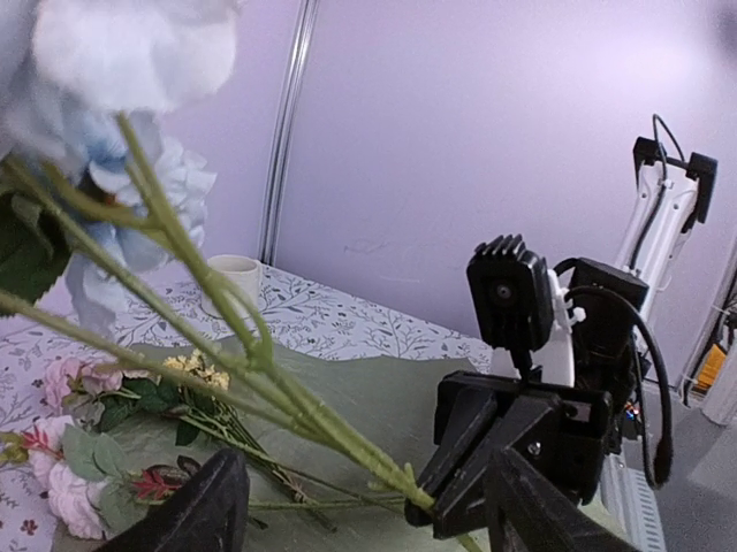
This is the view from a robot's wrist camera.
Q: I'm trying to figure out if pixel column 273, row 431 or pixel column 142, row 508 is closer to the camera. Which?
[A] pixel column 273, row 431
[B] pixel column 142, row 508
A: [B] pixel column 142, row 508
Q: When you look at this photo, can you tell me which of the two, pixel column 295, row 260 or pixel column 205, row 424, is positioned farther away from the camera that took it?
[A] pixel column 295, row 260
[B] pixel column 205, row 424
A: [A] pixel column 295, row 260
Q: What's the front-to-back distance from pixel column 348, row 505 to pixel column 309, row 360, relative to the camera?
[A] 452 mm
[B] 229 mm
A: [B] 229 mm
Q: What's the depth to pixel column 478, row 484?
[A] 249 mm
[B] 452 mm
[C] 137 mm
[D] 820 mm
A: [C] 137 mm
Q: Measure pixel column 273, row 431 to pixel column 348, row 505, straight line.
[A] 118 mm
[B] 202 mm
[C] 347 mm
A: [A] 118 mm
